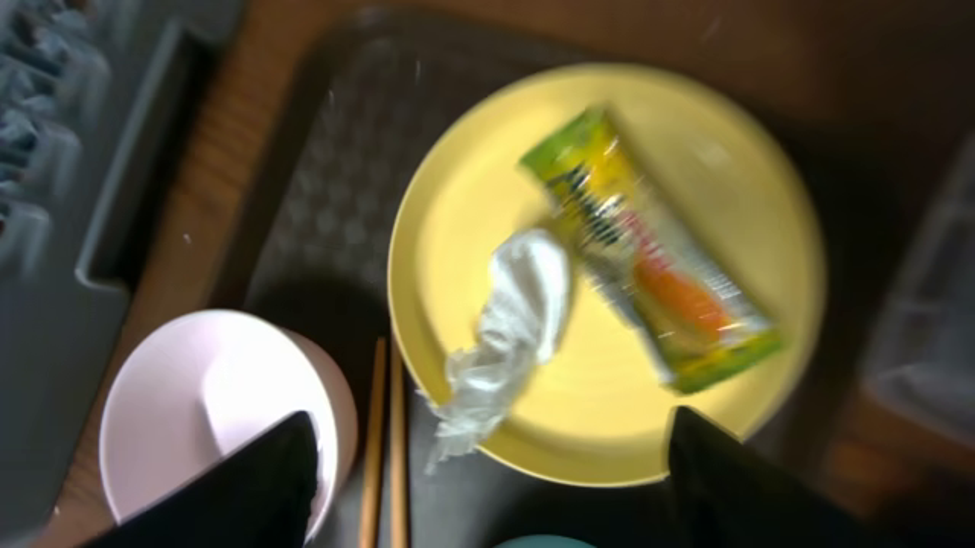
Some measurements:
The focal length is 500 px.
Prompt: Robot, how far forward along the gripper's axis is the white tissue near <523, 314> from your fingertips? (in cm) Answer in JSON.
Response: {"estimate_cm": 12.0}

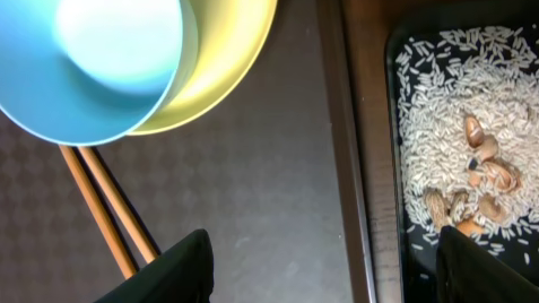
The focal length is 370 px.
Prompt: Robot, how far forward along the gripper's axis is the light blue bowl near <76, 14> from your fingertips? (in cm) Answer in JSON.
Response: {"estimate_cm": 16.9}

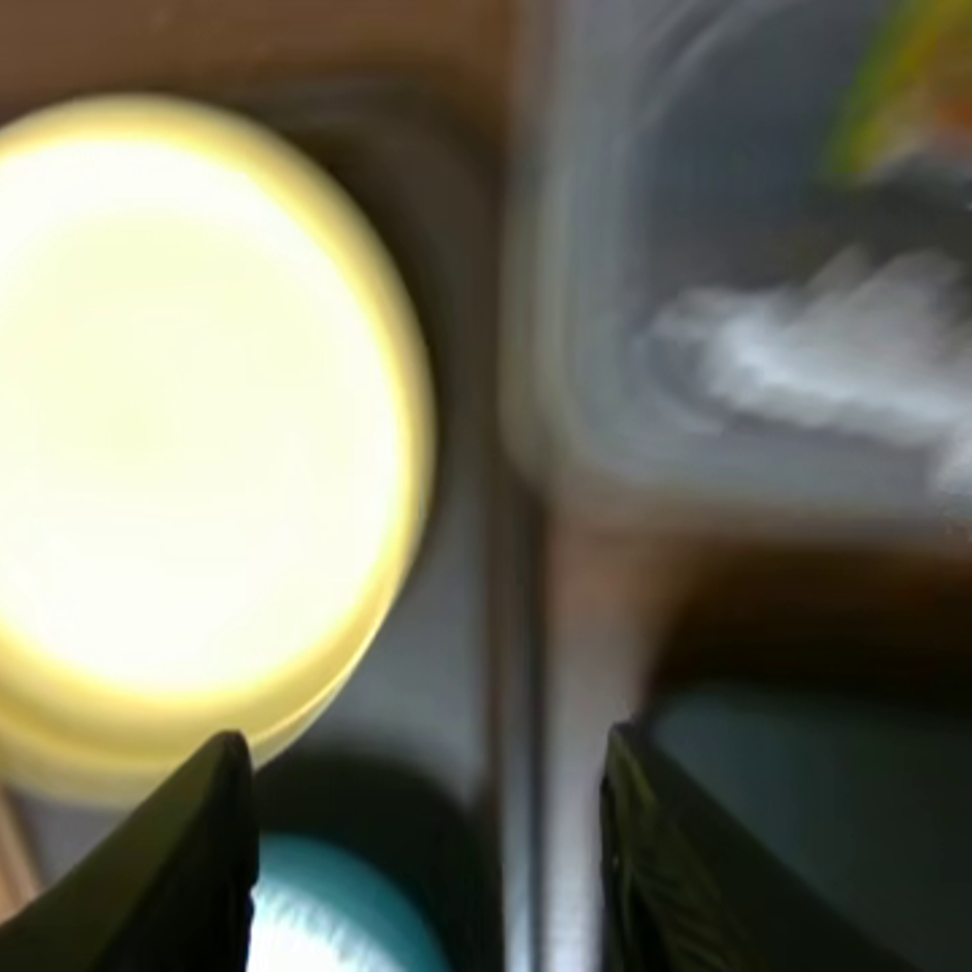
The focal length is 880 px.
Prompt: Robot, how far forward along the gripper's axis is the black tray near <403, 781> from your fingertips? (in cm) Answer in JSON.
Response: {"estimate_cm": 11.9}

